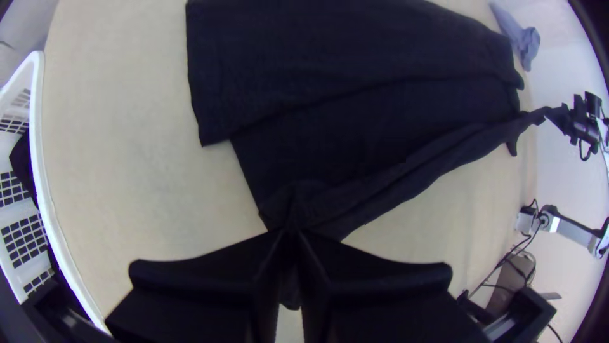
Between the spot at pixel (458, 171) and the spot at pixel (294, 121), the one that comes first in depth is the spot at pixel (294, 121).
The spot at pixel (443, 53) and the spot at pixel (458, 171) sit about 0.176 metres from each other.
The spot at pixel (443, 53) has a depth from the camera of 0.225 metres.
The spot at pixel (181, 68) is at a depth of 0.164 metres.
A string stretched from the spot at pixel (294, 121) to the spot at pixel (248, 114) would measure 0.042 metres.
The camera's distance to the spot at pixel (248, 114) comes out to 0.181 metres.
In this image, the depth of the spot at pixel (326, 168) is roughly 0.205 metres.
